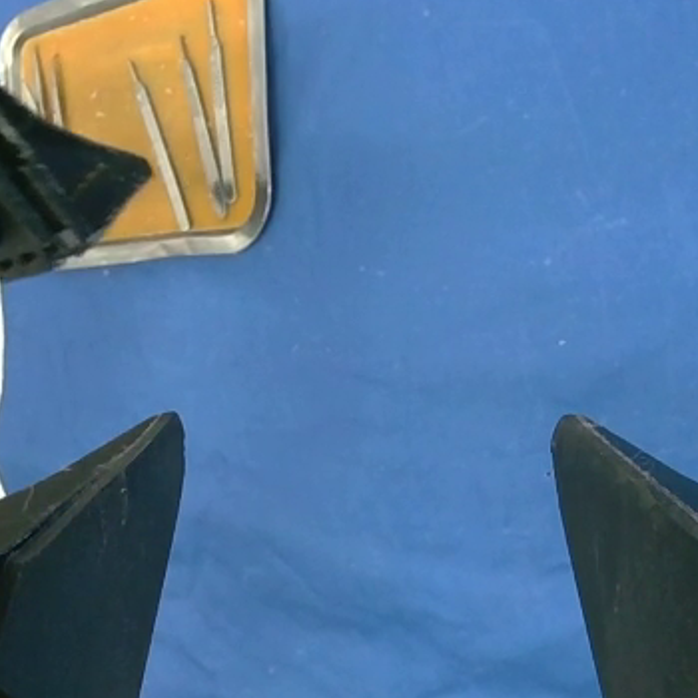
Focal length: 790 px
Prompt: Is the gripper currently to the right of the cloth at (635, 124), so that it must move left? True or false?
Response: false

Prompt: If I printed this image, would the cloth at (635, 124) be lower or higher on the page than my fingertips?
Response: higher

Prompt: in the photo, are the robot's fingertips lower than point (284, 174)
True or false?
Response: true

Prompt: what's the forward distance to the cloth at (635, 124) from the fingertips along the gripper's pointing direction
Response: around 21.8 cm

